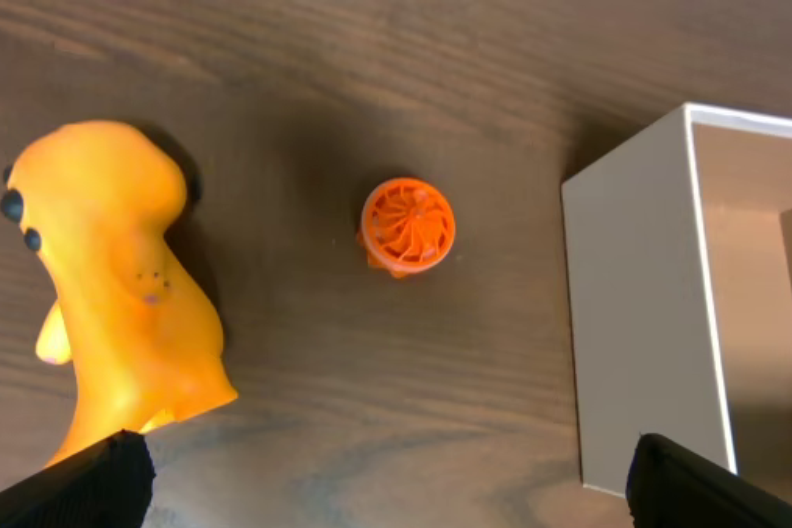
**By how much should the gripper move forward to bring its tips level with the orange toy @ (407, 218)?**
around 19 centimeters

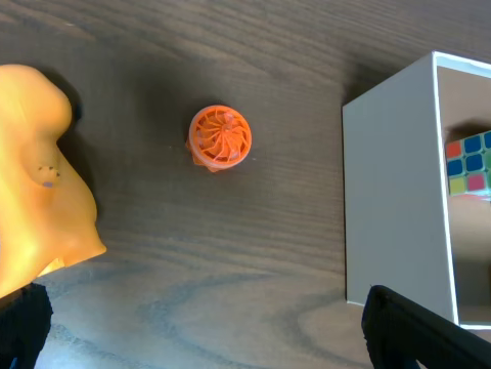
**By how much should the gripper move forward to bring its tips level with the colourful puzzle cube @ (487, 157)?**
around 22 centimeters

